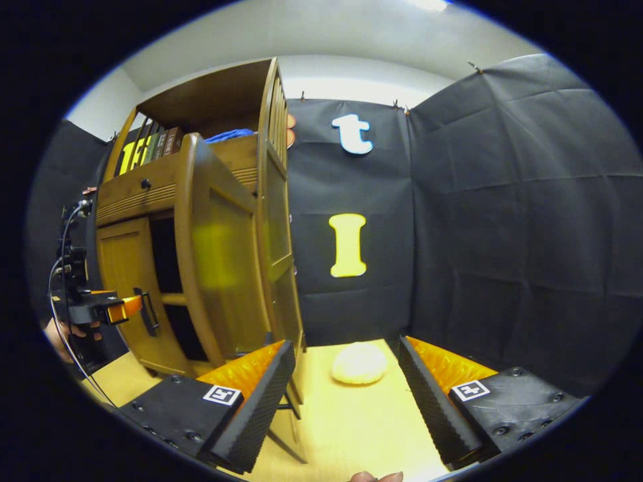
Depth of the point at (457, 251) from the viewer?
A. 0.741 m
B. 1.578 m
A
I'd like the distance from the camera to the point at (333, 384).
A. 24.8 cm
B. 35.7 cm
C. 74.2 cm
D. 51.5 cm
D
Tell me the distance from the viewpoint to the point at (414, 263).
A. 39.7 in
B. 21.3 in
A
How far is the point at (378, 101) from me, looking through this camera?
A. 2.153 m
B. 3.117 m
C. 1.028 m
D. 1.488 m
C
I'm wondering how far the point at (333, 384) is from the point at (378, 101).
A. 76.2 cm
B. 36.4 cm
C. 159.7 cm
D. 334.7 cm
C
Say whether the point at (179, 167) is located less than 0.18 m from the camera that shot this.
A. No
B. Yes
B
